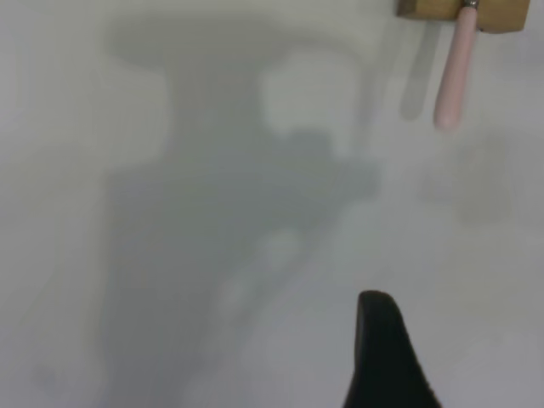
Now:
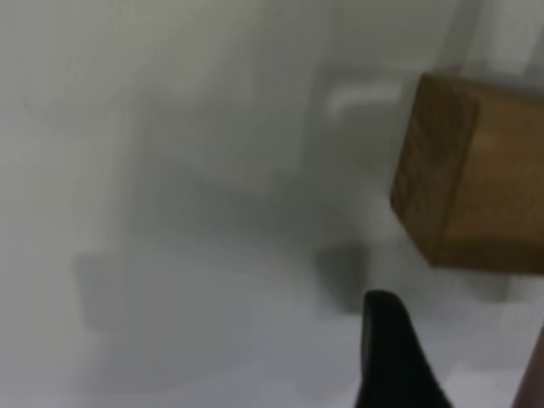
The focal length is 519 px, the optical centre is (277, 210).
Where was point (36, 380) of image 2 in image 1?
[214, 146]
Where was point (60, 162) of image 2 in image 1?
[241, 25]
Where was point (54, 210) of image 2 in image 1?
[235, 50]
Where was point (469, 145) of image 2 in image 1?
out of view
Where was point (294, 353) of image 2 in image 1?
[345, 138]
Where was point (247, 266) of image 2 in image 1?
[323, 86]
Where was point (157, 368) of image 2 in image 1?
[275, 143]
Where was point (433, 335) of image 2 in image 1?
[416, 131]
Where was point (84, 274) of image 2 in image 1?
[245, 86]
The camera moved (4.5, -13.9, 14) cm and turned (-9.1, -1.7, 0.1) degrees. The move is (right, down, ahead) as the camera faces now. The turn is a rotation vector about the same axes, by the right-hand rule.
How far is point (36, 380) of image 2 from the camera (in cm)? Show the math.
In image 1: (214, 146)
Lens distortion: small
With the camera's turn undone = (214, 146) rotated by (9.1, 1.7, -0.1) degrees = (228, 60)
Parallax in y = 60 - 380 = -320 px
Pixels from centre = 60 - 210 = -150 px
Depth = (focal length * move down - pixels from centre * move ahead) / parallax = (519 * (-13.9) - (-150) * 14) / (-320) = (-7214.1 - (-2100)) / (-320) = -5114.1 / (-320) = 16.0 cm
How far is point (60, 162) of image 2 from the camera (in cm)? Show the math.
In image 1: (241, 25)
Lens distortion: small
With the camera's turn undone = (241, 25) rotated by (9.1, 1.7, -0.1) degrees = (254, -74)
Parallax in y = -74 - 162 = -236 px
Pixels from centre = -74 - 210 = -284 px
Depth = (focal length * move down - pixels from centre * move ahead) / parallax = (519 * (-13.9) - (-284) * 14) / (-236) = (-7214.1 - (-3976)) / (-236) = -3238.1 / (-236) = 13.7 cm
